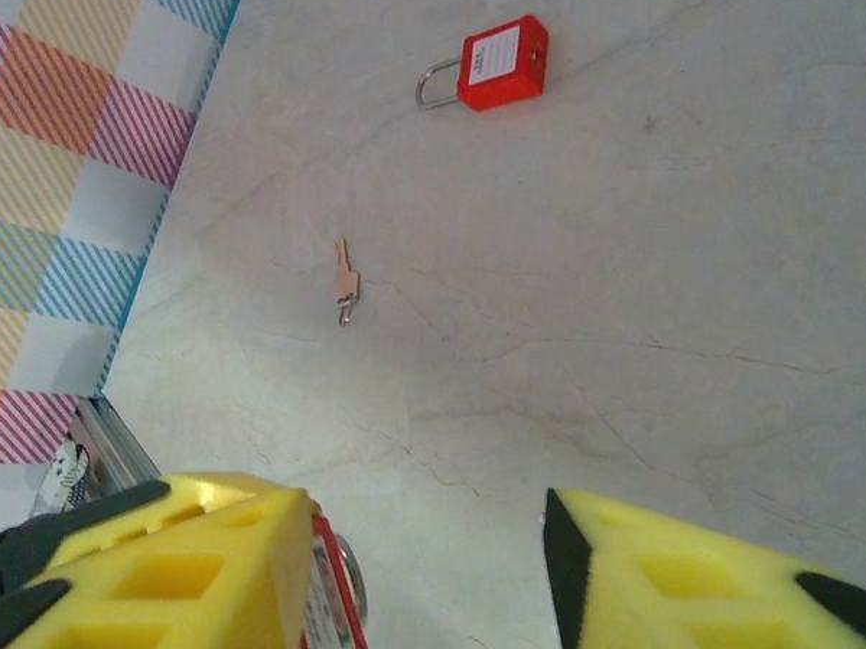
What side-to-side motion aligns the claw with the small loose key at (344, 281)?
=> Left: 0.053 meters
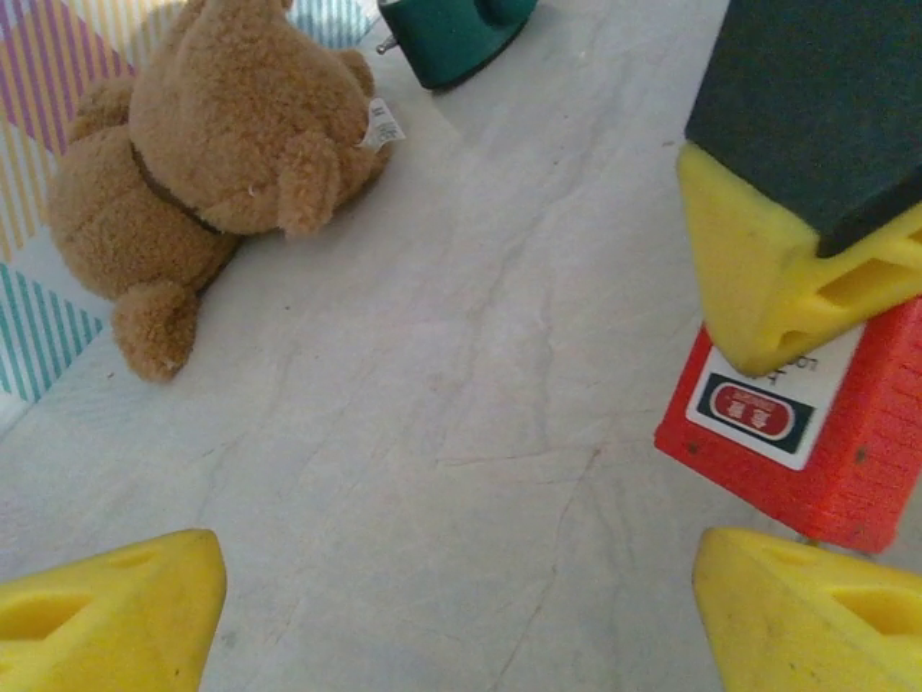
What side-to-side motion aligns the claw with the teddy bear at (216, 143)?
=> Left: 0.119 meters
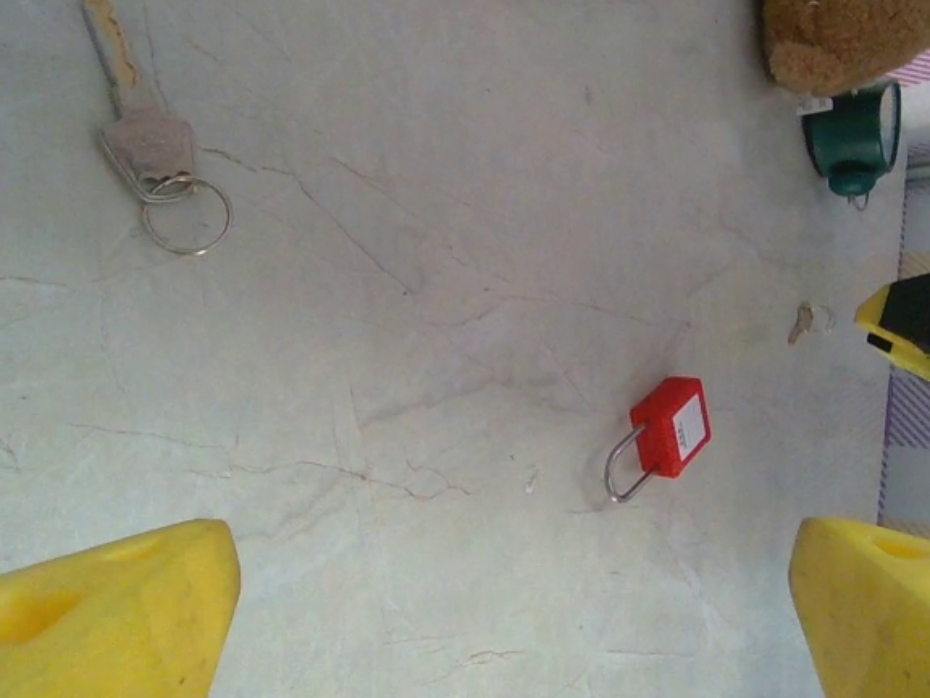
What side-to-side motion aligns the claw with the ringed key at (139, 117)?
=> Left: 0.098 meters
